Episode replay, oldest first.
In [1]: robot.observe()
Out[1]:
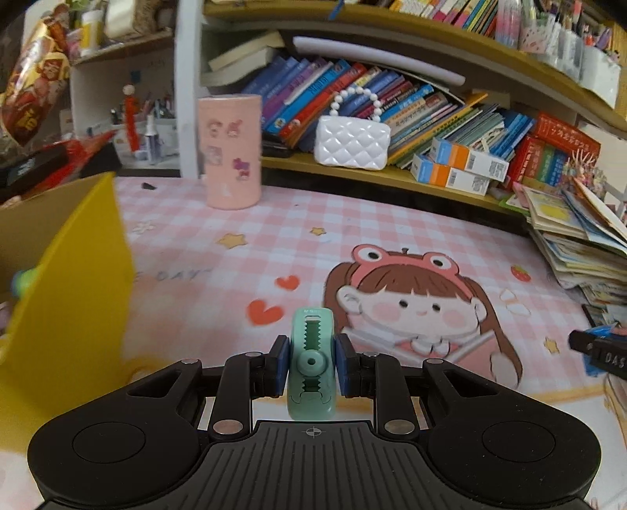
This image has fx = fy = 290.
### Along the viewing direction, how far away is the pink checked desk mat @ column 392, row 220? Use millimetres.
432

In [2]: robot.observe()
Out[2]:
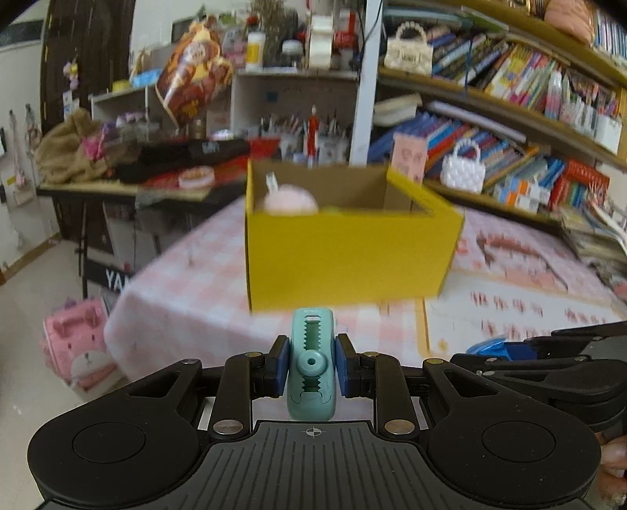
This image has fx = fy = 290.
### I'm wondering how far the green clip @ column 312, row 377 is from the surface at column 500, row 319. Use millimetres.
327

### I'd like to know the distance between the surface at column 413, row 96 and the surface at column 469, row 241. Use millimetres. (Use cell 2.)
442

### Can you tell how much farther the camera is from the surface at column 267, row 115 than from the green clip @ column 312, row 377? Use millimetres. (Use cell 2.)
831

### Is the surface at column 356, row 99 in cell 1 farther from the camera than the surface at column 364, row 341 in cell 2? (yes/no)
yes

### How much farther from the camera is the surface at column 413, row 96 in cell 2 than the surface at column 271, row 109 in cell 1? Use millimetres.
179

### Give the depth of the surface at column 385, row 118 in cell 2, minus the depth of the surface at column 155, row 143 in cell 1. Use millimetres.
156

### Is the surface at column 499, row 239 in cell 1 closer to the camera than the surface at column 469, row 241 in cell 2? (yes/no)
yes

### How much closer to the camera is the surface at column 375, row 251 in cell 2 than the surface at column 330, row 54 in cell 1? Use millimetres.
104

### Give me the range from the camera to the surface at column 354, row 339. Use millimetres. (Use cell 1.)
246

